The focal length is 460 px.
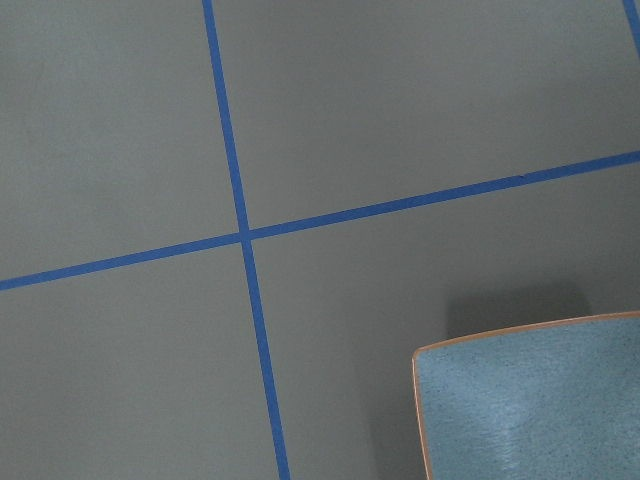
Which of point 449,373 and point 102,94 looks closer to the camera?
point 449,373

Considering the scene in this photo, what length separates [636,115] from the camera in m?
0.427

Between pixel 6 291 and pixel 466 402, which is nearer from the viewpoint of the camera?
pixel 466 402

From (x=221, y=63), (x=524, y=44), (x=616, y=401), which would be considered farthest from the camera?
(x=221, y=63)

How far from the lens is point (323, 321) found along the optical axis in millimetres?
443

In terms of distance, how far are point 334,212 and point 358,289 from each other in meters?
0.078

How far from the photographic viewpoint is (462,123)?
44.6 centimetres

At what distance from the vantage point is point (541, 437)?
36.5 cm

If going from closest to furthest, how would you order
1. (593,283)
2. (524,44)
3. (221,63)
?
(593,283), (524,44), (221,63)

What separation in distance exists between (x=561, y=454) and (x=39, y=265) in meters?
0.518

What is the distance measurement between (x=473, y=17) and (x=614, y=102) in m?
0.155

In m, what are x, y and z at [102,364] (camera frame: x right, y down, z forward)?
(-0.218, 0.123, 0.465)

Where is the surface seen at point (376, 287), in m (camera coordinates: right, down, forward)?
(0.054, 0.043, 0.440)

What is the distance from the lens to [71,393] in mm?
466

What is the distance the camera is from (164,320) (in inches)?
18.20

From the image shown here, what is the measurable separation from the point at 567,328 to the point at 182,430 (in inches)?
14.00

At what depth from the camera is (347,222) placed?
0.450 m

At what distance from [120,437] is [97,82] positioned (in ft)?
1.213

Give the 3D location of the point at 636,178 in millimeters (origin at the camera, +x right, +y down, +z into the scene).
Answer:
(289, -58, 421)

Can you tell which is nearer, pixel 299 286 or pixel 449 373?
pixel 449 373

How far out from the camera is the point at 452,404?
36.9 centimetres

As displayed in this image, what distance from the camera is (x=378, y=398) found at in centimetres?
42.9

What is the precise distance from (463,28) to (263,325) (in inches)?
13.81
